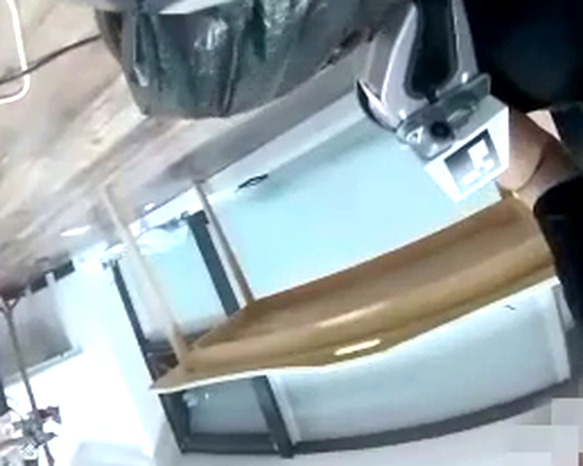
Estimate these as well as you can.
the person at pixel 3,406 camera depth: 1.5 m
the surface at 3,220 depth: 0.9 m
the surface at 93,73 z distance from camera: 0.5 m
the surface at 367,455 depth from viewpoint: 2.1 m
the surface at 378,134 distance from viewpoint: 1.9 m
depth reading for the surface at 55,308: 2.5 m
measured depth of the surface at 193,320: 2.4 m
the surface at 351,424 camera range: 2.2 m
